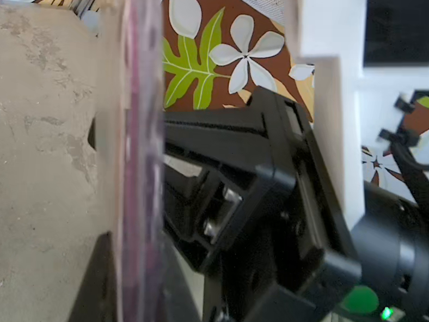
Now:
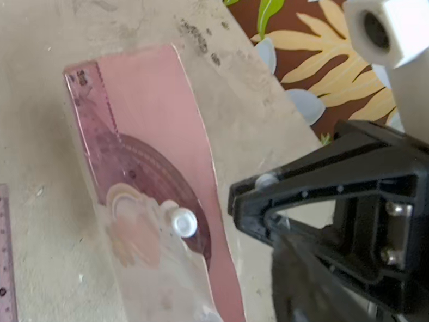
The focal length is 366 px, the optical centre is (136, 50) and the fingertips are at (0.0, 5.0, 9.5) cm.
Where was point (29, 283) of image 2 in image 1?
out of view
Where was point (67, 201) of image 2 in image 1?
[25, 290]
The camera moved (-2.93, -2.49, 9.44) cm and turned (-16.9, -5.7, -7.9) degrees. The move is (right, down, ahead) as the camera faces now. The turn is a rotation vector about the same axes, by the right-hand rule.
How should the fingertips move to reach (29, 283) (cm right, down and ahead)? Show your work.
In image 1: out of view, so can't triangulate
Depth by eye ~ 22.9 cm
Right of the camera ~ -6.7 cm
Down from the camera ~ 13.7 cm
From the fingertips = (right, down, depth) - fingertips = (-6.7, 13.7, 22.9) - (0.0, 5.0, 9.5) = (-6.7, 8.7, 13.4) cm
Between the fingers? no
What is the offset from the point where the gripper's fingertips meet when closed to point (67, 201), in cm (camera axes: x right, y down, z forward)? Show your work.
In image 1: (25, 290)
Lens distortion: small, but non-square pixels can throw off triangulation
Depth by eye ~ 27.2 cm
Right of the camera ~ -5.2 cm
Down from the camera ~ 10.6 cm
From the fingertips = (right, down, depth) - fingertips = (-5.2, 10.6, 27.2) - (0.0, 5.0, 9.5) = (-5.2, 5.6, 17.7) cm
Between the fingers? no
